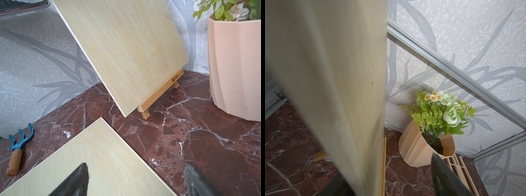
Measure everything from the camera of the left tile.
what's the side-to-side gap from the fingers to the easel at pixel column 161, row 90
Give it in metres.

right: 0.07

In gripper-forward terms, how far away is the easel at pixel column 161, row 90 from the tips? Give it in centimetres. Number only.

24

